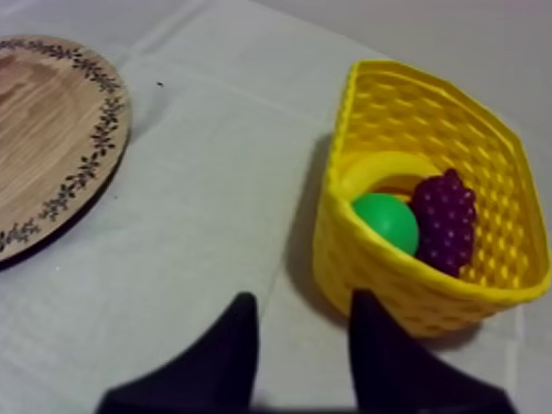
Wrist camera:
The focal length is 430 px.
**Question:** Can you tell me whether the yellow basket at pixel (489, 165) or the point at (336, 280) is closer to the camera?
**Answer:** The point at (336, 280)

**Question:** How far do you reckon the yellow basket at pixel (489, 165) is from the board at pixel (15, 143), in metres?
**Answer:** Roughly 0.434 m

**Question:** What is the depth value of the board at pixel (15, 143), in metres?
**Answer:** Roughly 0.323 m

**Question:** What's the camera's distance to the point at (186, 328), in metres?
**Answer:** Roughly 0.273 m

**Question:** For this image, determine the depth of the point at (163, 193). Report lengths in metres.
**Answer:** Roughly 0.334 m

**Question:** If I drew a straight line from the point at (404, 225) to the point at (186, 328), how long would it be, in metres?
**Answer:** Roughly 0.176 m

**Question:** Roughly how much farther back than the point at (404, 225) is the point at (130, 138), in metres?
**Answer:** Roughly 0.047 m

